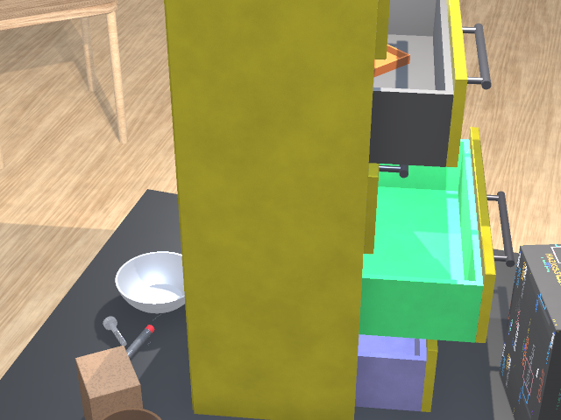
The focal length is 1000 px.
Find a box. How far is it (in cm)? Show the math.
Pixel: (107, 382)
Edges: (80, 390), (136, 376)
Size in pixels = √((136 - 80)² + (390 - 376)²) = 58 px
Physical size ≈ 7.3 cm
Distance from the camera = focal length × physical size / size in pixels = 1000 × 7.3 / 58 = 125.9 cm
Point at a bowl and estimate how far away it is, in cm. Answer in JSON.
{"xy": [152, 282], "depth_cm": 149.4}
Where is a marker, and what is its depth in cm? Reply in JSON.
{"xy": [139, 340], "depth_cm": 138.0}
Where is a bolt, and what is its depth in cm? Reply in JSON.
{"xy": [111, 325], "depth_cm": 140.3}
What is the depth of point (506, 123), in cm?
319.4
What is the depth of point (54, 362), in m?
1.360
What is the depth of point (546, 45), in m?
3.686
